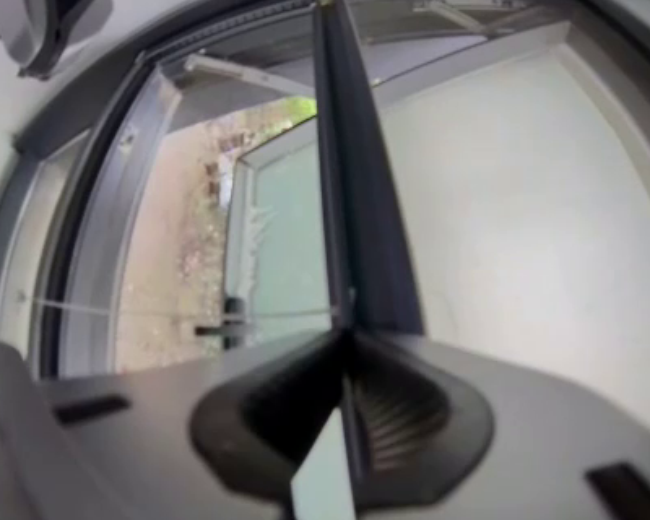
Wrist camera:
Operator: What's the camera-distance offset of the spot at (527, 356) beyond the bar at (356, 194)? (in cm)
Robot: 11.2 centimetres.
